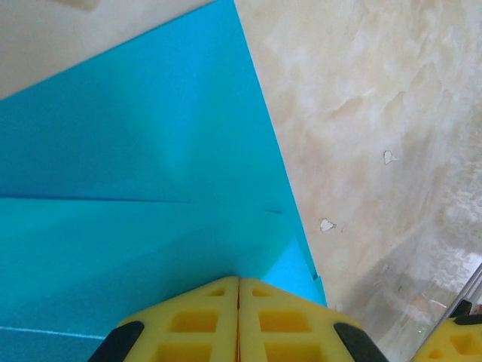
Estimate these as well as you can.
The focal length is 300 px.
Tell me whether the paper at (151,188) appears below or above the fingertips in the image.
above
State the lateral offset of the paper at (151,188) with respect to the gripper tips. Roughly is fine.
2 cm left
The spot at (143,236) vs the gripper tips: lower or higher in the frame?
higher
